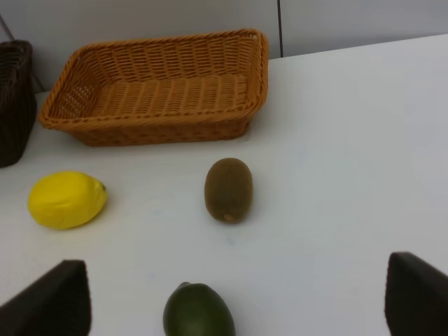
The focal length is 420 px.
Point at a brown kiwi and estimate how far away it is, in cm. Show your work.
Position in the image: (227, 190)
Endpoints: (204, 190), (253, 190)
Size in pixels = 253 - 204 = 49 px
True size ≈ 5.2 cm
Depth = focal length · true size / size in pixels = 420 · 5.2 / 49 = 44.6 cm
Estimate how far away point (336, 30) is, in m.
0.65
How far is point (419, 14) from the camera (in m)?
0.63
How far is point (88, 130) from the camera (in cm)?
52.1
